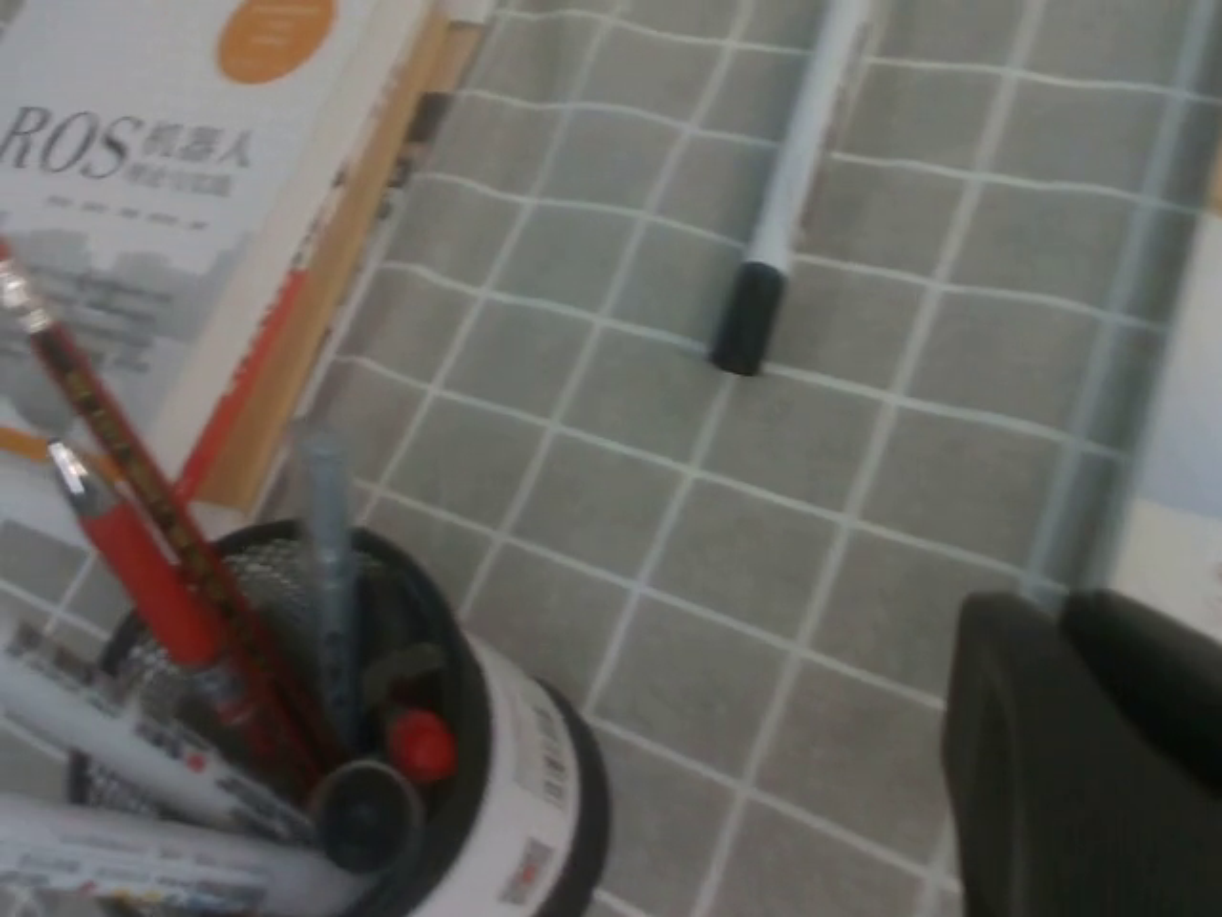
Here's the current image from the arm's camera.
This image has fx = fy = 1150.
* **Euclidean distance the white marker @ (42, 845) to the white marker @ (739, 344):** 22 centimetres
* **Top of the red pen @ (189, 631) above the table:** 13 centimetres
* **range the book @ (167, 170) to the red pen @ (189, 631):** 22 centimetres
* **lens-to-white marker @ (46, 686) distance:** 22 centimetres
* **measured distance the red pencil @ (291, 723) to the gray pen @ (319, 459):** 8 centimetres
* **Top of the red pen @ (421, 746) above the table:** 9 centimetres
